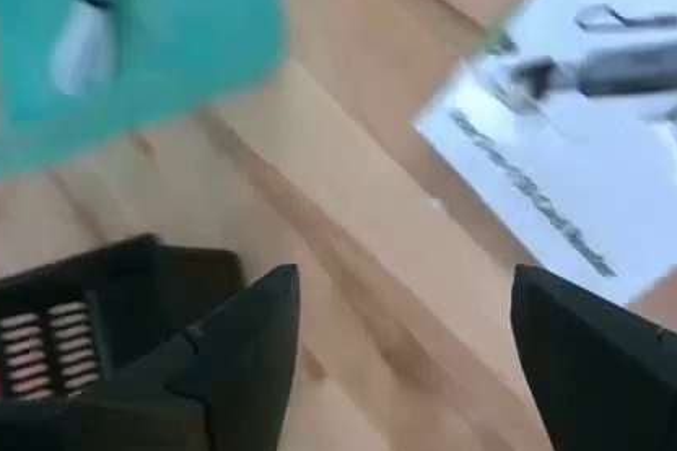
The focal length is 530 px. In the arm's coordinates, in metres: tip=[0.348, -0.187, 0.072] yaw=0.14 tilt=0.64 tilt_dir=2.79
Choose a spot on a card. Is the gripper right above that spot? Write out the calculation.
Card: pixel (635, 118)
Going straight down, the gripper lands at: (512, 251)
Offset right in the image ≈ 0.033 m
Offset up in the image ≈ 0.039 m
Image right, in the arm's axes = (cos(yaw), sin(yaw)) = (cos(0.14), sin(0.14)) = (0.990, 0.140)
Image up, in the arm's axes = (-sin(yaw), cos(yaw)) = (-0.140, 0.990)
Move = offset right × image right + offset up × image up = 0.033 × (0.990, 0.140) + 0.039 × (-0.140, 0.990) = (0.027, 0.043) m
Goal = tip + move = (0.348, -0.187) + (0.027, 0.043) = (0.375, -0.144) m
Length of the move = √(0.027² + 0.043²) = 0.051 m
Lined up (within 0.02 m)? 0.051 ≥ 0.02, so no
